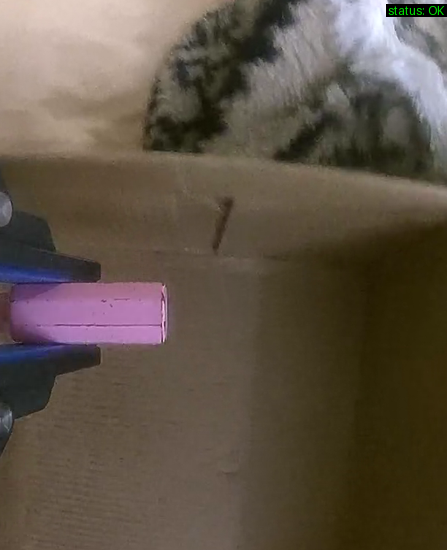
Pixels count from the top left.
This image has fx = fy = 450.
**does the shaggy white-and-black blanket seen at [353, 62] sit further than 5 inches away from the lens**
yes

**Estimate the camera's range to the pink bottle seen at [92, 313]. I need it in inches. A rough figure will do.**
4 inches

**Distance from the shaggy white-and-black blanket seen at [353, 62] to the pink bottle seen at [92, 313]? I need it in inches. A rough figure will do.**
8 inches

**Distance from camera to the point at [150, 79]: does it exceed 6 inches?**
yes

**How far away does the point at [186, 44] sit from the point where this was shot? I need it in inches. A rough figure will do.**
11 inches

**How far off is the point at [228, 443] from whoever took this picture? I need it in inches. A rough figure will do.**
9 inches

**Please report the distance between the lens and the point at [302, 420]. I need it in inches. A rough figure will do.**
9 inches

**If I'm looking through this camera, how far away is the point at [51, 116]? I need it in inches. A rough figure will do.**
9 inches

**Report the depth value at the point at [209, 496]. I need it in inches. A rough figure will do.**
9 inches

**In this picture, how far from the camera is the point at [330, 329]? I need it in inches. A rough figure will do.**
10 inches

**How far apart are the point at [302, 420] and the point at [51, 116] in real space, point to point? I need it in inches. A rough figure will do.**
9 inches

